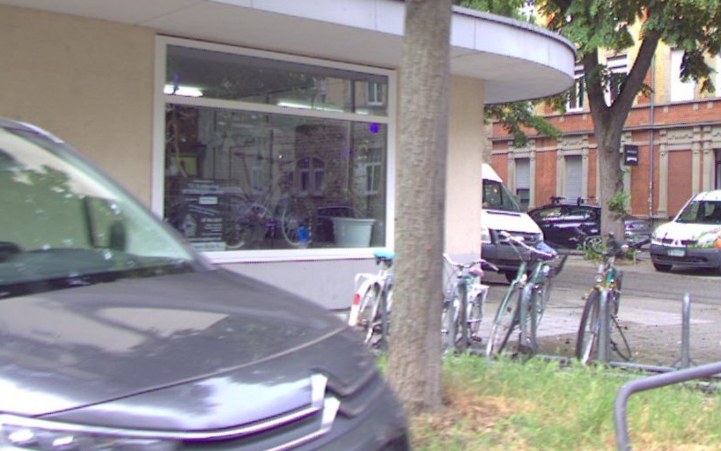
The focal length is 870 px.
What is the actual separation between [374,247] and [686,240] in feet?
32.6

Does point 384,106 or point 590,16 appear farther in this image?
point 590,16

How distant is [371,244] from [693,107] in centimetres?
2495

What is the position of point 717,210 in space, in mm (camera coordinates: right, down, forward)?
(8037, -335, 20205)

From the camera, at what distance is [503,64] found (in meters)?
11.3

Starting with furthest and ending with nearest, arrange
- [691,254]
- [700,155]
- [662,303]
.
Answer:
[700,155] > [691,254] > [662,303]

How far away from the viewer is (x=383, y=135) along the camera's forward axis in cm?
1124

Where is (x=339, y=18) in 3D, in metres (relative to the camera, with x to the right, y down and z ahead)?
(-0.22, -1.97, 8.55)

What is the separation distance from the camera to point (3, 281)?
94.8 inches

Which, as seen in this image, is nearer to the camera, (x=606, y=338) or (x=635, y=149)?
(x=606, y=338)

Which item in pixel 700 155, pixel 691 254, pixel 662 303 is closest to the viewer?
pixel 662 303

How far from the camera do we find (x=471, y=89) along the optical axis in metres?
12.1

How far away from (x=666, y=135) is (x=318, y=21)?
2782 centimetres

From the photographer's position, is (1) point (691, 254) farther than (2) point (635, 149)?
No

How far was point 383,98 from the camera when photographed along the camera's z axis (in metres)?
11.3

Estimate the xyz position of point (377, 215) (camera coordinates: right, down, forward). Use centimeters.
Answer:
(20, -14, 1136)

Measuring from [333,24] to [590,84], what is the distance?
530 inches

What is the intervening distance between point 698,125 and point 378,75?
24370 millimetres

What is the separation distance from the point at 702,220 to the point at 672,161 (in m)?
15.4

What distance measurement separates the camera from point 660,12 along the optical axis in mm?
17060

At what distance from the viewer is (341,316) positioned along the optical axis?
6.26 m

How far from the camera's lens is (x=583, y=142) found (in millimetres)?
37080

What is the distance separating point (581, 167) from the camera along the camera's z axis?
37430mm
